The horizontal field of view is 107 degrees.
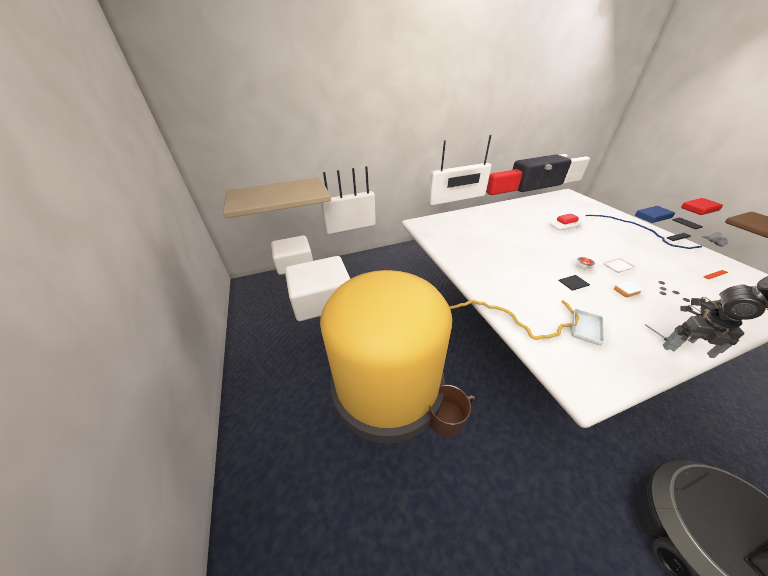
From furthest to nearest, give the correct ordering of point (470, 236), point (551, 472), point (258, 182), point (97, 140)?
point (258, 182) → point (470, 236) → point (551, 472) → point (97, 140)

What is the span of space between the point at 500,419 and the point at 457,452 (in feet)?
1.184

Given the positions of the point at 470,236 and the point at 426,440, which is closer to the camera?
the point at 426,440

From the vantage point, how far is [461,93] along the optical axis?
8.590 ft

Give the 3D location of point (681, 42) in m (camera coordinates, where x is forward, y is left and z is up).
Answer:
(2.803, -2.955, 2.439)

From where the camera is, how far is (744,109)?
2.534 m

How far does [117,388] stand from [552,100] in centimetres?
411.0

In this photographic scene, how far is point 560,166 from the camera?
2.519 m

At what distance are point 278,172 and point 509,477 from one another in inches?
109.43

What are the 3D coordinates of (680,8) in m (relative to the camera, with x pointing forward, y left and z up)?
(2.754, -2.895, 2.729)

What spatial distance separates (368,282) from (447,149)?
8.433 feet

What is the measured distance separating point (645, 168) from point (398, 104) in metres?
3.073

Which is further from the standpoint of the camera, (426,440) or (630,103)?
(630,103)

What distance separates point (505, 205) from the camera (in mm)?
2376

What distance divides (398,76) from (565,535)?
3214 mm

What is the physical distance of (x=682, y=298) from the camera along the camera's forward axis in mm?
1477

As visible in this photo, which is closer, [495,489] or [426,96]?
[495,489]

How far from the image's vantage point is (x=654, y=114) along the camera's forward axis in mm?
3128

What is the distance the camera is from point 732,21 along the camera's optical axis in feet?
8.140

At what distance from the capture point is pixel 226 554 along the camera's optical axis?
52.31 inches

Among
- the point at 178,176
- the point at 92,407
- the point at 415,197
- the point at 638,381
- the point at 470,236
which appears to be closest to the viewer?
the point at 92,407

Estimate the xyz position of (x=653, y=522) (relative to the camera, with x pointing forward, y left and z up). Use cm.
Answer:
(127.2, -121.5, -105.7)

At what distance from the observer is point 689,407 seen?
1814 mm
